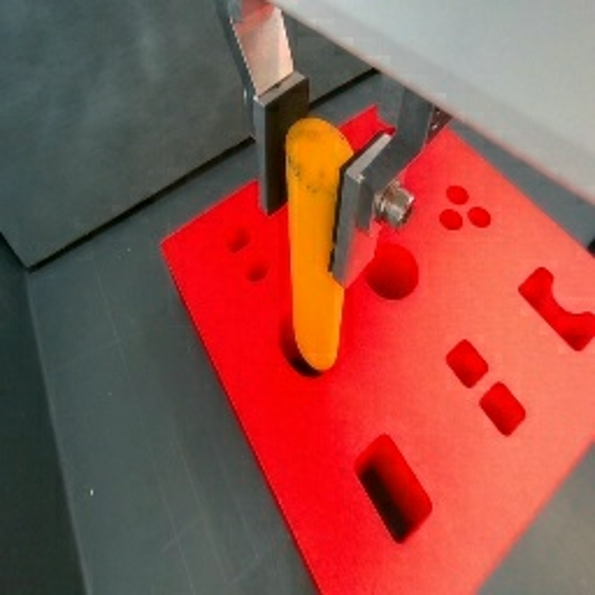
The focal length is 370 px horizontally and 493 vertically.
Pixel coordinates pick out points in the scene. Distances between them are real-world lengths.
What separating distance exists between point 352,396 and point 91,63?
297 millimetres

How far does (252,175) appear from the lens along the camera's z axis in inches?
13.78

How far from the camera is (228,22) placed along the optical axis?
117 mm

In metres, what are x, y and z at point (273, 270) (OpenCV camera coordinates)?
(-0.011, -0.015, 0.241)

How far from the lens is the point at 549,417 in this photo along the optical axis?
191 millimetres

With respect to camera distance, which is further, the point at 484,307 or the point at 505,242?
the point at 505,242

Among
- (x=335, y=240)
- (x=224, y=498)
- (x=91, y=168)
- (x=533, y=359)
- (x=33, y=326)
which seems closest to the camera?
(x=335, y=240)

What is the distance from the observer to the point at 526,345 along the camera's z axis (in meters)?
0.21

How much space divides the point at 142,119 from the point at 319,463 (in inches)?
10.83

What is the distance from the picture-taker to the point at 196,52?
1.100ft

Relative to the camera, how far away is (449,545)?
0.551 feet

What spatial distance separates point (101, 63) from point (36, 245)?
129mm

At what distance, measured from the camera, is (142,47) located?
0.32m

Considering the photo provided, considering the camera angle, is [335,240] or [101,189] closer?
[335,240]

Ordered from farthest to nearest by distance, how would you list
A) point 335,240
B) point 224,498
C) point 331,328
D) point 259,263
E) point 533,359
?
point 259,263
point 224,498
point 533,359
point 331,328
point 335,240

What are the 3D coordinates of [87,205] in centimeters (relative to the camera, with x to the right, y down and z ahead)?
(-17.9, -6.2, 31.8)

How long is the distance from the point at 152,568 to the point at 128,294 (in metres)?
0.16

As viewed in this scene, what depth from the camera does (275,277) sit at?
0.782 ft

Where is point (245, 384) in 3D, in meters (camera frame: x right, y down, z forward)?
(-0.026, 0.036, 0.207)

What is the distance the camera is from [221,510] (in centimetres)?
22.6

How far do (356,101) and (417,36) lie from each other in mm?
350

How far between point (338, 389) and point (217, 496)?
0.10 m

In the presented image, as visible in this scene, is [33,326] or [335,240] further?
[33,326]
